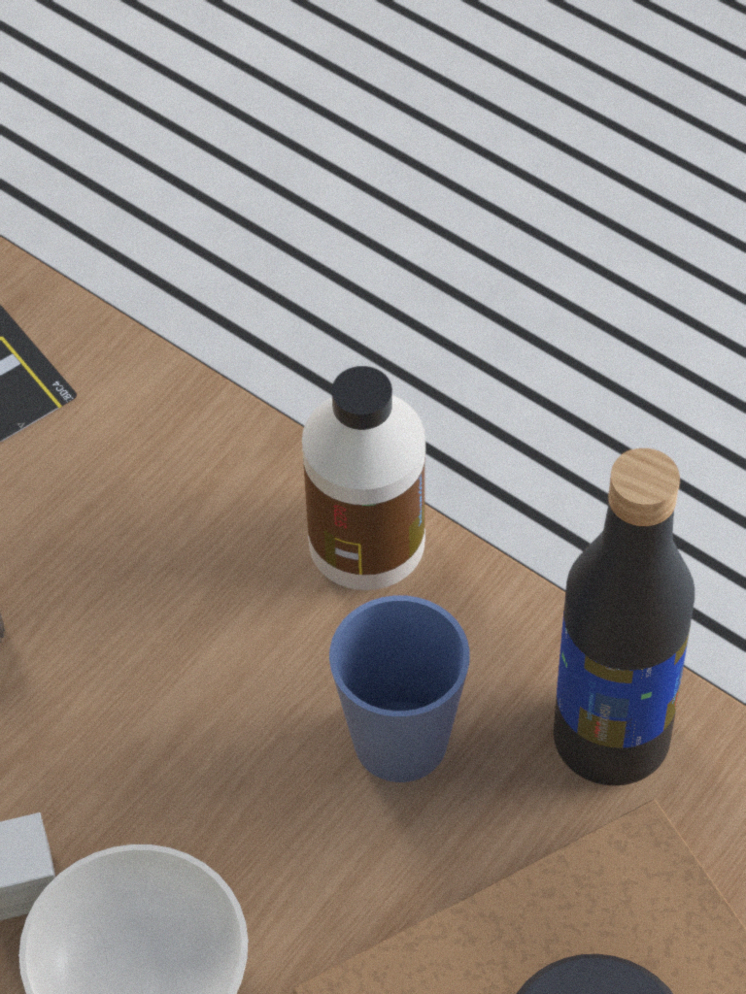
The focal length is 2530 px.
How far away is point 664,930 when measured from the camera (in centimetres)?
120.0

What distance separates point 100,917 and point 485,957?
0.19m

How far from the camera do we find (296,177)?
8.127ft

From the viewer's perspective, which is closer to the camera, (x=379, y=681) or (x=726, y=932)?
(x=726, y=932)

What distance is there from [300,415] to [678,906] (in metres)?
1.16

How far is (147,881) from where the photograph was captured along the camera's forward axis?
4.042ft

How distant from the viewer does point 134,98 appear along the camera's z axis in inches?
99.98

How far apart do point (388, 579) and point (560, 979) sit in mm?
269

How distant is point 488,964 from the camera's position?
119.1 cm

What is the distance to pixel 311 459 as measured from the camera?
127.2 centimetres

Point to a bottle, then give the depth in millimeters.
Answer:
[364,482], 1263 millimeters

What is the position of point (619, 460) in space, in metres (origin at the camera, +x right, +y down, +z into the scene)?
(0.108, -0.016, 1.105)

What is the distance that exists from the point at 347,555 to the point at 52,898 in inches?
9.37

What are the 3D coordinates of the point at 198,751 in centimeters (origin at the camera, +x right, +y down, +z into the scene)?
(-8.9, 13.0, 128.9)

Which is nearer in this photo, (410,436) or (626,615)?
(626,615)

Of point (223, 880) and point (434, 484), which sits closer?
point (223, 880)

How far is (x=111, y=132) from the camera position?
8.248 feet

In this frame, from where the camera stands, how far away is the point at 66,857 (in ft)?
4.12
